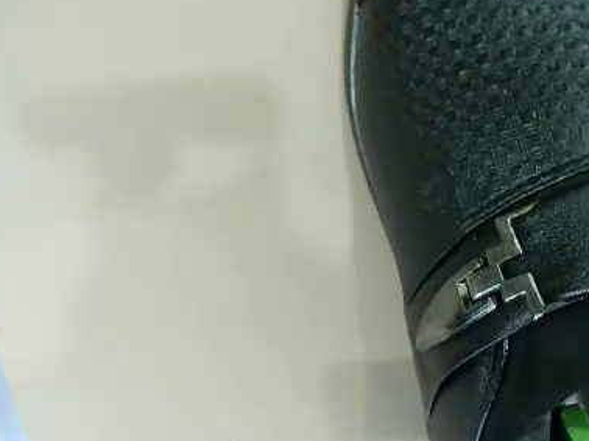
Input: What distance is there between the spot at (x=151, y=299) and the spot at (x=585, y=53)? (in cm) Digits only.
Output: 14.4
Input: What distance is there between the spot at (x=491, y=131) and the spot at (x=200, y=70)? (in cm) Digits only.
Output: 8.9
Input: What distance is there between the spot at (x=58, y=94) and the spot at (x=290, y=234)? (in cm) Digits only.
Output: 8.6
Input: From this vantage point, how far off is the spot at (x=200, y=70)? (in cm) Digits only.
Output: 16.5
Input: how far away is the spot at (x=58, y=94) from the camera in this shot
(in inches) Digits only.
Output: 6.4
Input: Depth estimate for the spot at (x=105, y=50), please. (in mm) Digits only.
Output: 161
